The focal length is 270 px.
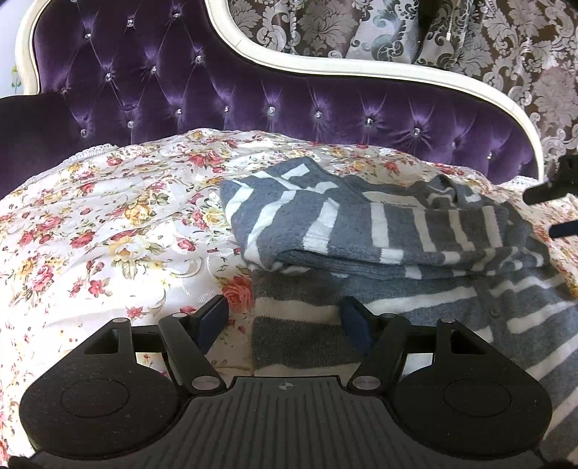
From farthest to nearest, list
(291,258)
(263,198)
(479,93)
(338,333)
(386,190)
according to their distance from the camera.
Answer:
1. (479,93)
2. (386,190)
3. (263,198)
4. (291,258)
5. (338,333)

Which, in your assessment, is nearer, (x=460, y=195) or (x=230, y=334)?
(x=230, y=334)

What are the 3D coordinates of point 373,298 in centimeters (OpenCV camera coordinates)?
(4.8, 3.7, 14.8)

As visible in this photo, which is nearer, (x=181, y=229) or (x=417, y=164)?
(x=181, y=229)

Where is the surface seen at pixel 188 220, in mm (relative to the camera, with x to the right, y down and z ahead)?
(-77, -11, 200)

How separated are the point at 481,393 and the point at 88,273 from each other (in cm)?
19.9

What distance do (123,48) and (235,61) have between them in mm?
246

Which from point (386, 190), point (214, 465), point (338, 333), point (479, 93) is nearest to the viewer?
point (214, 465)

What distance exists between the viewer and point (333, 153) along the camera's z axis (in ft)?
1.326

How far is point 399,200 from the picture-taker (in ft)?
0.896

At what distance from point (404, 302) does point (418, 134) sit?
416 mm

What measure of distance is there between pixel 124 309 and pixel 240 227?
9.6cm

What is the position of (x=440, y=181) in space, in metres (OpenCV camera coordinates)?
(0.212, -0.075, 0.334)

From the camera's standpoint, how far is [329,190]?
25.0 cm

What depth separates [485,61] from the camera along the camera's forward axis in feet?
1.183

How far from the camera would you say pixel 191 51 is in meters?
0.422

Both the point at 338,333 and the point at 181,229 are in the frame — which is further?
the point at 181,229

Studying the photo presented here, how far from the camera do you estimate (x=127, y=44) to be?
1.248 ft

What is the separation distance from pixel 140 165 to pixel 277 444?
0.367 m

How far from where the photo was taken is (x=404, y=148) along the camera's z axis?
46.0 centimetres

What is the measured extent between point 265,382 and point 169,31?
611 millimetres

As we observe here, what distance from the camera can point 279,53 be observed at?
0.447 m

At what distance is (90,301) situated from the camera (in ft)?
0.411
